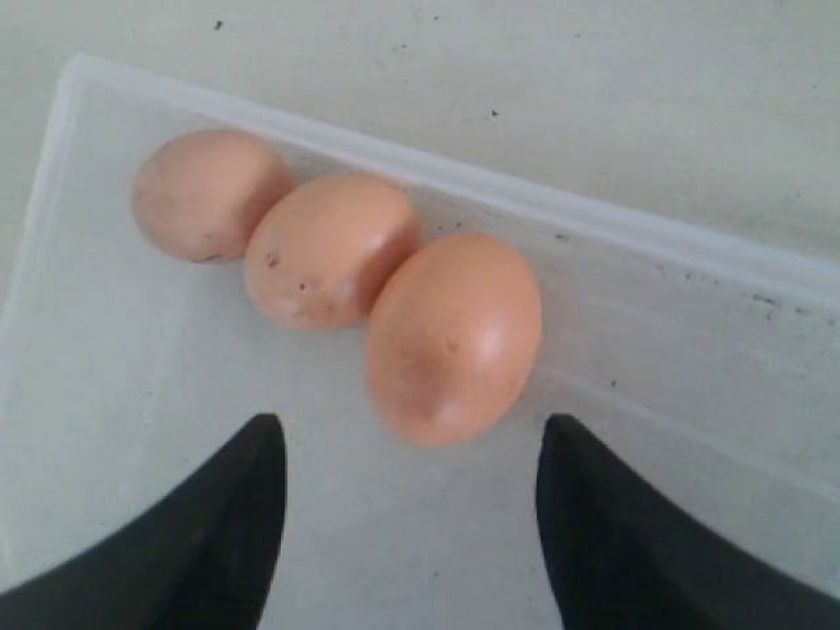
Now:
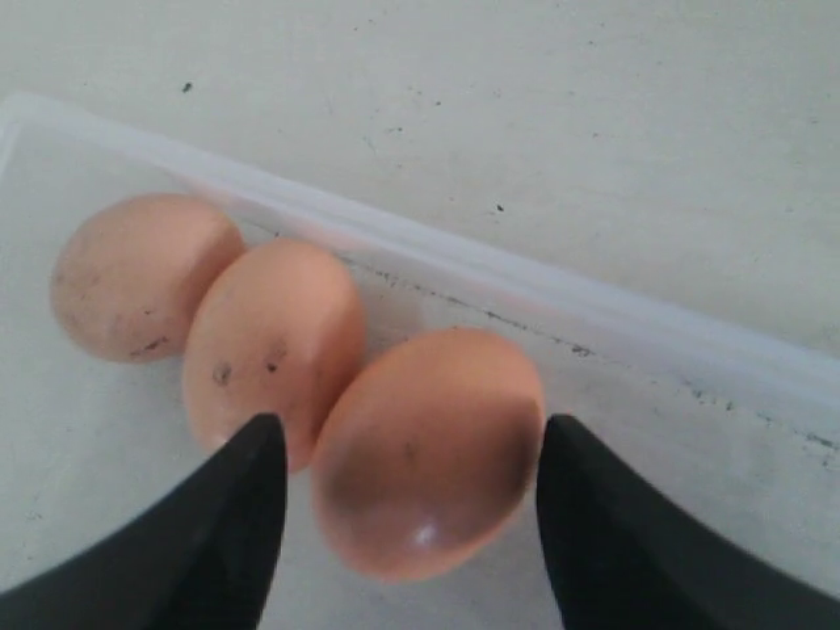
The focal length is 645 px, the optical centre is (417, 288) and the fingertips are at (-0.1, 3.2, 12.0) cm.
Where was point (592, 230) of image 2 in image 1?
[576, 127]
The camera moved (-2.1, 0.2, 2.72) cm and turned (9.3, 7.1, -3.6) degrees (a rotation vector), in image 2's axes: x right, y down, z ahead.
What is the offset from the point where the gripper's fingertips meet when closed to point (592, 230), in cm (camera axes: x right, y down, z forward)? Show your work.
Match in image 1: (576, 127)
Lens distortion: small
With the camera's turn undone = (576, 127) rotated by (-9.3, -7.1, 3.6) degrees = (496, 244)
Disparity in x = 496 - 592 = -96 px
Pixels from centre = 496 - 417 = 79 px
Depth = (focal length × move right - pixels from centre × move ahead) / disparity = (645 × (-2.1) - 79 × 2.72) / (-96) = (-1354.5 - 214.88) / (-96) = -1569.38 / (-96) = 16.3 cm
Right of the camera = (x - centre x) × depth / focal length = (592 - 417) × 16.3 / 645 = 4.4 cm
Down from the camera = (y - centre y) × depth / focal length = (230 - 288) × 16.3 / 645 = -1.5 cm
Offset = (right, down, depth) - fingertips = (4.4, -1.5, 16.3) - (-0.1, 3.2, 12.0) = (4.5, -4.7, 4.3) cm
Would the fingertips close on that exact spot? no
